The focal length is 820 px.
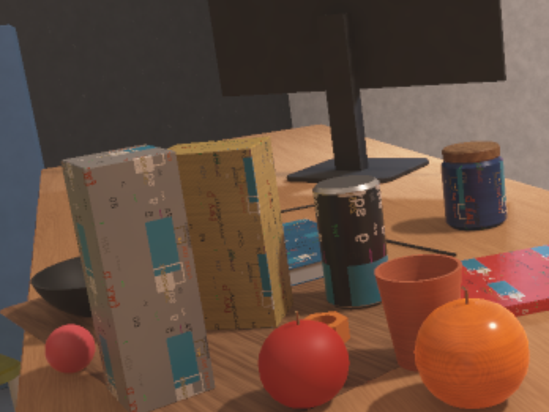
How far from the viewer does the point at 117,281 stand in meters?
0.623

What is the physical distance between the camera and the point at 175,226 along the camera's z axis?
0.638 metres

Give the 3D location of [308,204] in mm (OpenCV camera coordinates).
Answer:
(54, -2, 1280)

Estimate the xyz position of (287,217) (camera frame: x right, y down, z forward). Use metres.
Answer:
(0.021, 0.016, 1.217)

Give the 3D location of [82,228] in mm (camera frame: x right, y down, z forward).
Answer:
(-146, 17, 647)

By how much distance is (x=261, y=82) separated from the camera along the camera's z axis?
5.112 feet

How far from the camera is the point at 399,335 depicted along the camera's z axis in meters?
0.641

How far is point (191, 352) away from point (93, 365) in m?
0.144

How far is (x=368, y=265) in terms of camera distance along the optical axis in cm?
78.7

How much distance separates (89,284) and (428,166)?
886 millimetres

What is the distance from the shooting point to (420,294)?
0.618m

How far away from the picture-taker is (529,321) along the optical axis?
0.708m

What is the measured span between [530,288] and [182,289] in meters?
0.329

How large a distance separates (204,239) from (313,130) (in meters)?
1.348

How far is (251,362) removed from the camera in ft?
2.341

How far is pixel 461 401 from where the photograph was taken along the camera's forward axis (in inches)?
21.70
